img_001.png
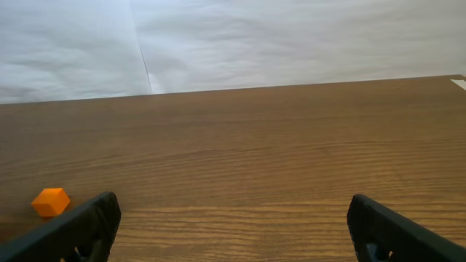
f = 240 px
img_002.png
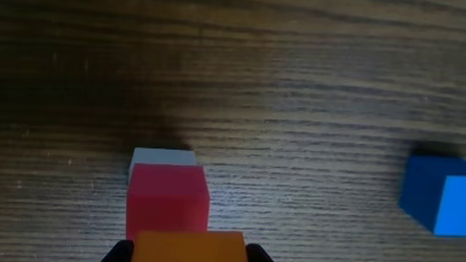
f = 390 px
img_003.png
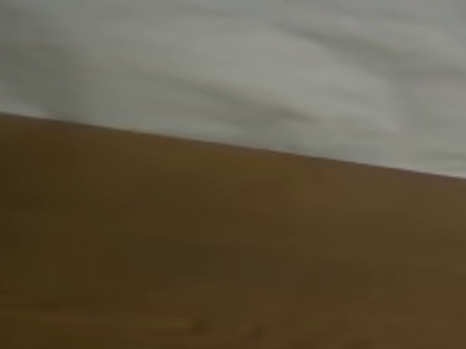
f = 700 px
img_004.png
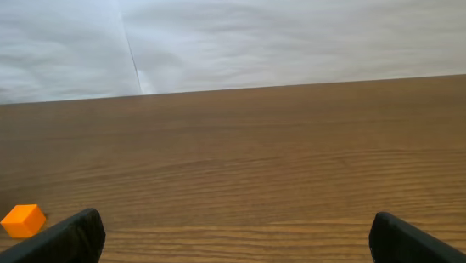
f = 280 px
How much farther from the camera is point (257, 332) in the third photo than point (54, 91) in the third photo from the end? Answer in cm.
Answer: 26.1 cm
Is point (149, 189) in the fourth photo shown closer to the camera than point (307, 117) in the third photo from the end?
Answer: No
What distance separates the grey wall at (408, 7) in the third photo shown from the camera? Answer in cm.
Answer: 57.8 cm
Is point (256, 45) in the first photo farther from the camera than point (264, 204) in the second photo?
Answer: Yes
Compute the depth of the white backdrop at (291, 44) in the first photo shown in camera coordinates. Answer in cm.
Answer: 57.2 cm
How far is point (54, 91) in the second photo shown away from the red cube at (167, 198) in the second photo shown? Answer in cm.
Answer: 7.4 cm
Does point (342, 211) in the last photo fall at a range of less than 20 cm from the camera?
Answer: No
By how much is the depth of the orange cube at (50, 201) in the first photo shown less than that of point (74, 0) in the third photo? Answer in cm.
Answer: 32.2 cm
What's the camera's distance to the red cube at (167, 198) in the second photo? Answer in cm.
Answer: 12.0 cm
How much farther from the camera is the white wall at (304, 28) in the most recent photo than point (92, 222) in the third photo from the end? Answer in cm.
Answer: 39.8 cm
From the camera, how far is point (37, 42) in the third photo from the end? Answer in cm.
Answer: 14.9 cm
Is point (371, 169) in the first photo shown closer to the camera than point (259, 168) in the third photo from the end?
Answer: No
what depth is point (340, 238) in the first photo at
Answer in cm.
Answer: 26.3 cm
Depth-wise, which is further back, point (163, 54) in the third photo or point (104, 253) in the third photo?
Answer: Point (163, 54) in the third photo
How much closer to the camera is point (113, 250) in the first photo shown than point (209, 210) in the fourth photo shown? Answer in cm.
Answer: 6.1 cm
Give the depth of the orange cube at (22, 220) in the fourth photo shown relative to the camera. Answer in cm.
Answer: 30.6 cm
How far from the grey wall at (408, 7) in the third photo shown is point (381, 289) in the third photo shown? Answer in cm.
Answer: 25.2 cm
